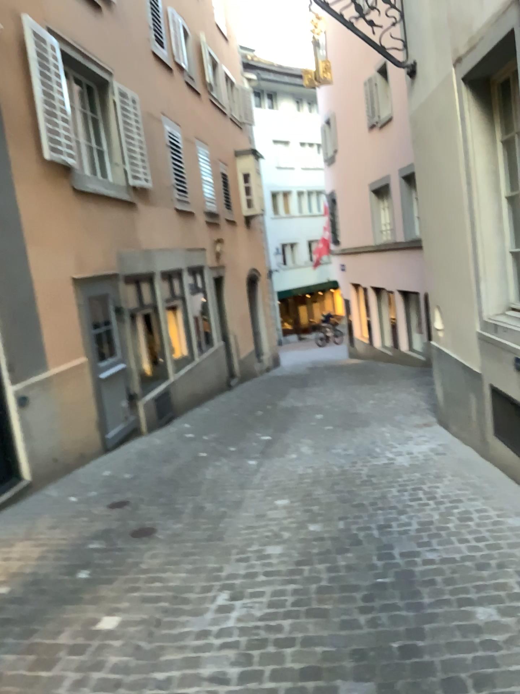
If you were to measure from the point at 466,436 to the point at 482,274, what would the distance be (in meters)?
1.47

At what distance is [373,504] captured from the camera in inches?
154

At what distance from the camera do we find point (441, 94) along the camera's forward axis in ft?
14.5

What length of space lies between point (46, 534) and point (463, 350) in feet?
11.4

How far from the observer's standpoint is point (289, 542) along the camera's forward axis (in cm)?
343

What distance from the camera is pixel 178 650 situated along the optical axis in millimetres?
2408

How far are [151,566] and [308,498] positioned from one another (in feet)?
4.42

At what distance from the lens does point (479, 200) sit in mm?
4223

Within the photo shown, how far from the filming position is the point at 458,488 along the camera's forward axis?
3.98 metres

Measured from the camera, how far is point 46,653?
2.51 meters

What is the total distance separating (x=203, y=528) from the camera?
12.7 ft

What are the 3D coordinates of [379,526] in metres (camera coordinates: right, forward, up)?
(0.73, 3.50, -1.13)

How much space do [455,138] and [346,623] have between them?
3.42 metres

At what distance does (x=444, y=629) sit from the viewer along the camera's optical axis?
2.31 meters

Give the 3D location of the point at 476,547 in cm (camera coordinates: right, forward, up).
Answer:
(113, 301, -108)

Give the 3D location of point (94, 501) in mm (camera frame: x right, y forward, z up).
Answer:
(-1327, 4684, -1311)

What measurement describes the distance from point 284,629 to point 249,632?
153 millimetres
